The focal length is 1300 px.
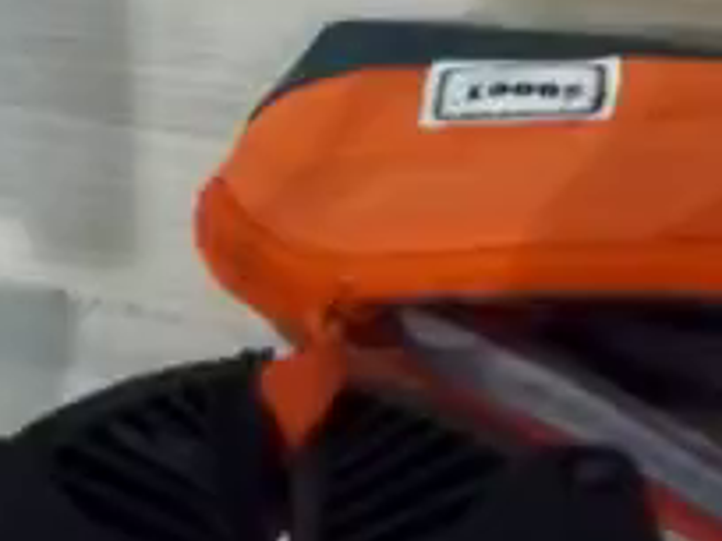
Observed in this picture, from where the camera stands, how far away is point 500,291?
21.8 centimetres

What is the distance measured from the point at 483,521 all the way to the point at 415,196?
0.333 feet

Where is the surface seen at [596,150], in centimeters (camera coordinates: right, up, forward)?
(4.1, 2.1, 23.3)

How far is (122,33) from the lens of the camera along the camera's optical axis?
0.321 meters

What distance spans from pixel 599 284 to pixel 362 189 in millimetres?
45

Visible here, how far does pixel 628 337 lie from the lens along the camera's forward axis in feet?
0.885

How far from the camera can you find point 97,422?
163mm

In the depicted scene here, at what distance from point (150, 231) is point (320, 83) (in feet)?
0.241

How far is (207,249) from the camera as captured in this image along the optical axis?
0.793ft

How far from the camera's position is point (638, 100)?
24.7 cm

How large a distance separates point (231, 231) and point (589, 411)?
0.231ft

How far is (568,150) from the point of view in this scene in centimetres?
23.4

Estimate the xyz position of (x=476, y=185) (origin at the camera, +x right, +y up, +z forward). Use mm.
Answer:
(20, 15, 231)

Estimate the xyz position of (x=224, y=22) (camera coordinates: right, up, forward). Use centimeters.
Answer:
(-3.4, 6.1, 31.5)

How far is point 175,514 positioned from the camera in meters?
0.150

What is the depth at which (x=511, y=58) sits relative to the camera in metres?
0.292
